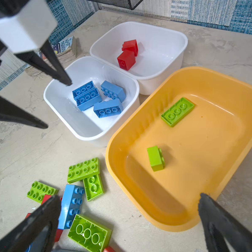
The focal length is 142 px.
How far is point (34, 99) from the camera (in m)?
0.476
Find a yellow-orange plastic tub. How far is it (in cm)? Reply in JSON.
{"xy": [214, 134], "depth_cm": 26.2}
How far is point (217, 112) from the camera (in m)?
0.280
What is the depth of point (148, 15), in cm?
56.1
